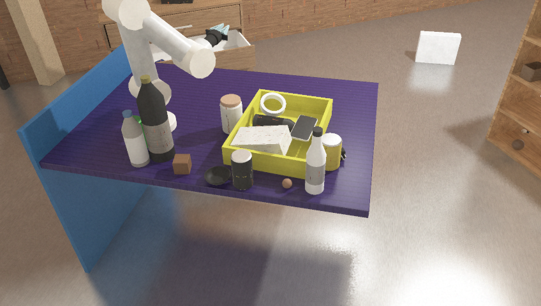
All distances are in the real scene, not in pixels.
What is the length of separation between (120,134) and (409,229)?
54.53 inches

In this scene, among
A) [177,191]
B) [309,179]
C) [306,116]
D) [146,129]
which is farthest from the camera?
[177,191]

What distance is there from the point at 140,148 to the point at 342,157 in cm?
68.8

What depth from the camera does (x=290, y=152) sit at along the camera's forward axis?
1.49 metres

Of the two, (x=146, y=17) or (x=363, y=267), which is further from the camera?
(x=363, y=267)

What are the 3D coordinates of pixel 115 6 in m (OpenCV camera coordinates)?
(-0.470, -0.447, 1.278)

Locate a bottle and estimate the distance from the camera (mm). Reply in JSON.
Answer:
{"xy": [134, 140], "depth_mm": 1382}

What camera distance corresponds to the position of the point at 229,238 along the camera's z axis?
2.01 m

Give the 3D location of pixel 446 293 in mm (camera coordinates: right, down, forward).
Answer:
(732, 586, 1752)

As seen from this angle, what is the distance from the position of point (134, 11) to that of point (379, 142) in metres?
1.72

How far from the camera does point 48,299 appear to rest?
177.2 cm

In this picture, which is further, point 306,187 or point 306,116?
point 306,116

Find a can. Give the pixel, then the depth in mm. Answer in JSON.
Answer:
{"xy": [242, 169], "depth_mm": 1289}

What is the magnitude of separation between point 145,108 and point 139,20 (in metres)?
0.28

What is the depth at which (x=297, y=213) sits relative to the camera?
6.973 ft

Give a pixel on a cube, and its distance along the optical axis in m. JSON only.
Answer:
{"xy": [182, 164], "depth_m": 1.386}

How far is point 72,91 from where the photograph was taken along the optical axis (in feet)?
5.29

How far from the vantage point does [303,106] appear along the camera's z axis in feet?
5.50

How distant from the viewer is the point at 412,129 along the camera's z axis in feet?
8.78

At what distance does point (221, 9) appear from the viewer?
2.40m
